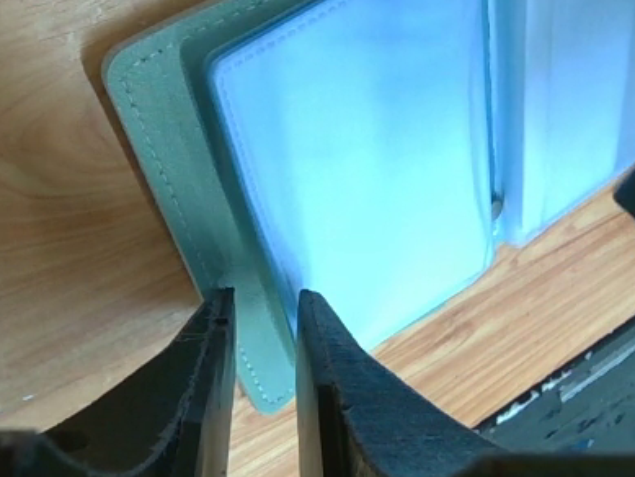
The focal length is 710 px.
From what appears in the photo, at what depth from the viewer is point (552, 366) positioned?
0.904 feet

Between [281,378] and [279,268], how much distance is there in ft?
0.127

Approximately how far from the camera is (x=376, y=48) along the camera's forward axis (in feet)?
0.435

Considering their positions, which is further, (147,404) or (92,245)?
(92,245)

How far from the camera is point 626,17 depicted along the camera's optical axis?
0.549 feet

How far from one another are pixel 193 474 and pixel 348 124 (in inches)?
3.40

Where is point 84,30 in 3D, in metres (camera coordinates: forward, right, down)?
(0.106, -0.036, -0.032)

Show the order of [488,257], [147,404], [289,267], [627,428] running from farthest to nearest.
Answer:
[627,428], [488,257], [289,267], [147,404]

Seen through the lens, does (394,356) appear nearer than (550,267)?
Yes

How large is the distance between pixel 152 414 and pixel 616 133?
15.2 centimetres

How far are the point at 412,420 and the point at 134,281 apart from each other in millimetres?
73

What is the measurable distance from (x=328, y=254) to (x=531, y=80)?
5.9cm

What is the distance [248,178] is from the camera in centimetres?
13.0

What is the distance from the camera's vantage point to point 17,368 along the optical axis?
0.430ft

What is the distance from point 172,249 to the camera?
0.138 meters

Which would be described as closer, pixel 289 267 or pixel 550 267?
pixel 289 267

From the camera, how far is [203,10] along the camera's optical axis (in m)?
0.114

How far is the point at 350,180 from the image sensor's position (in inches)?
5.71

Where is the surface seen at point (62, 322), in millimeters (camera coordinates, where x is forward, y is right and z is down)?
(132, -49, 16)

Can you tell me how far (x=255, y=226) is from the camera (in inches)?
5.42

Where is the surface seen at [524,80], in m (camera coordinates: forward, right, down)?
(0.157, 0.045, -0.035)

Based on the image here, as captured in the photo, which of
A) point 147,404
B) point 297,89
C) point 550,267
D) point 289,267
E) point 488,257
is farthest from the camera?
point 550,267
